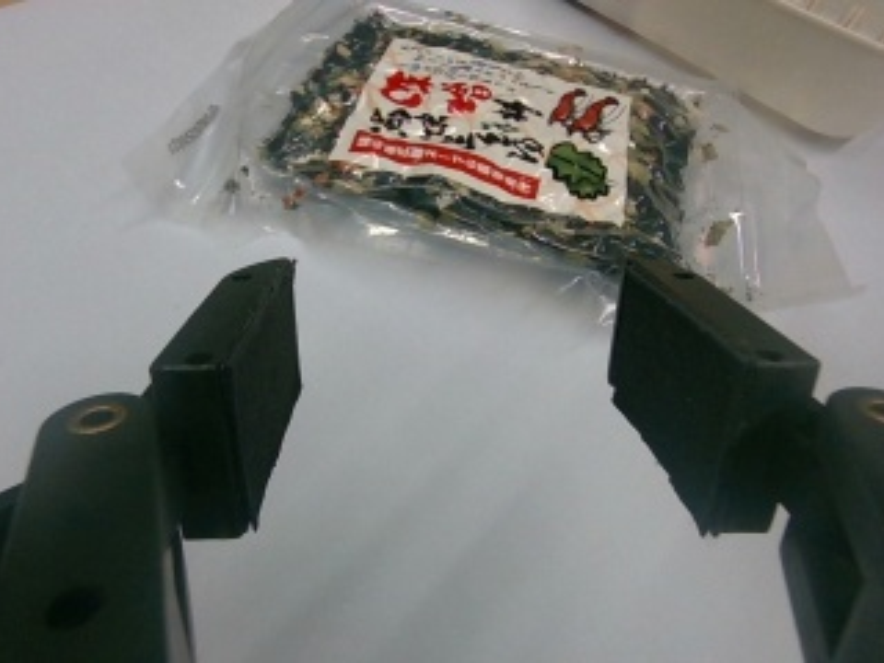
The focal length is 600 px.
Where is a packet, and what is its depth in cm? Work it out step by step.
Position in the image: (393, 117)
Edges: (206, 86), (820, 227)
Span in pixels = sqrt((820 - 206)^2 + (227 - 86)^2) = 630 px
Real span: about 28.5 cm
Distance = focal length * real span / span in pixels = 600 * 28.5 / 630 = 27.1 cm
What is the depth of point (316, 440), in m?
0.184
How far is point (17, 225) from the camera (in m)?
0.221
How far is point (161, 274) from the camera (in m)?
0.214
